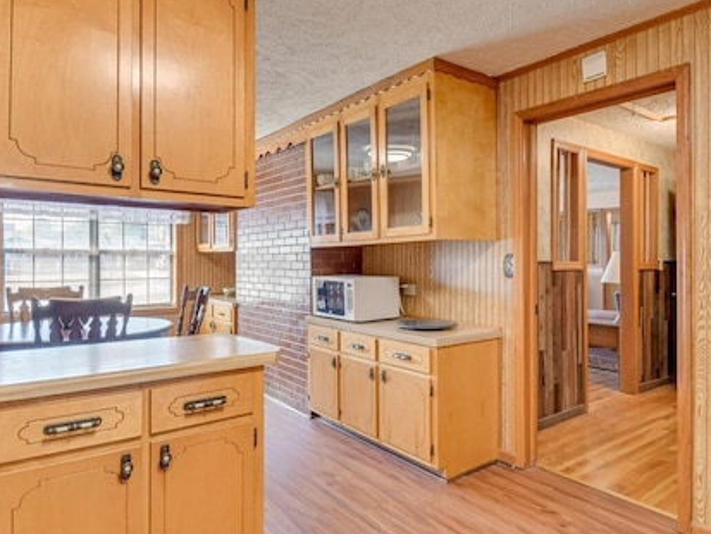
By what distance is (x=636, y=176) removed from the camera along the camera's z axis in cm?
433

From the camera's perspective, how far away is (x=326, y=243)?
3800 millimetres

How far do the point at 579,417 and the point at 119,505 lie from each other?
3.46m

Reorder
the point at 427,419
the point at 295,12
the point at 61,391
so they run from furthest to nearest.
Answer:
the point at 427,419
the point at 295,12
the point at 61,391

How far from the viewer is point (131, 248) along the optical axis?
6.22 m

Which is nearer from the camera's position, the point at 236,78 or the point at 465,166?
the point at 236,78

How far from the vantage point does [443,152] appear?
2.91 m

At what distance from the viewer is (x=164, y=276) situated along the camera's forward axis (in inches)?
257

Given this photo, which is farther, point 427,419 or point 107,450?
point 427,419

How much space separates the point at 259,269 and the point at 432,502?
8.89 ft

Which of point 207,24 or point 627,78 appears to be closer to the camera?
point 207,24

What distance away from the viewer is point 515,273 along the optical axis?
303 cm

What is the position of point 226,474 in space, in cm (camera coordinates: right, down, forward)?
(-45, 73, 185)

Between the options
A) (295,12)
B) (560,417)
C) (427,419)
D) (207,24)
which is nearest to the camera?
(207,24)

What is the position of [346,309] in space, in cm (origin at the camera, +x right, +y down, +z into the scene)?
(-5, 29, 358)

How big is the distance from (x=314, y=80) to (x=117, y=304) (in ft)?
5.86

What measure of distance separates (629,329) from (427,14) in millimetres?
3552

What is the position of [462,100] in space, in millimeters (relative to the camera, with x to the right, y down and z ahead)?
(668, -1035, 2976)

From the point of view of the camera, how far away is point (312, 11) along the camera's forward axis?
7.50ft

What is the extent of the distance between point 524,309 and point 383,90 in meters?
1.66

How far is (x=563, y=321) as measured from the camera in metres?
3.88

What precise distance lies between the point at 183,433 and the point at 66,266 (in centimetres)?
485

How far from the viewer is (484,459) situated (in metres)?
3.11
